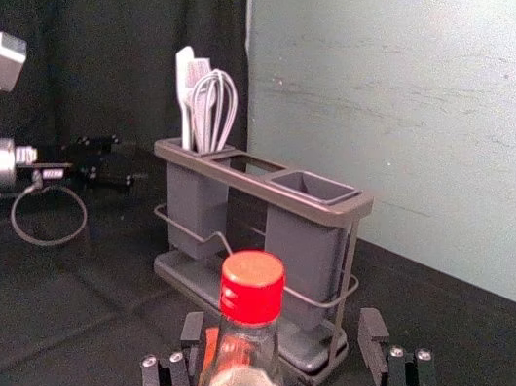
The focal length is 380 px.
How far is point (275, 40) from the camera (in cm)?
96.6
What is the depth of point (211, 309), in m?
0.40
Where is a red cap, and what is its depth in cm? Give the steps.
Pixel: (253, 273)
Edges: (252, 251), (252, 324)
Size in the image = 324 - 251 = 73 px
Actual size ~ 3.5 cm
Distance from the camera = focal length * actual size / size in the image = 380 * 3.5 / 73 = 18.2 cm
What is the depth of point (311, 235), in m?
0.30
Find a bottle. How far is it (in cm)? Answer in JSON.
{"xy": [242, 377], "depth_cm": 17.4}
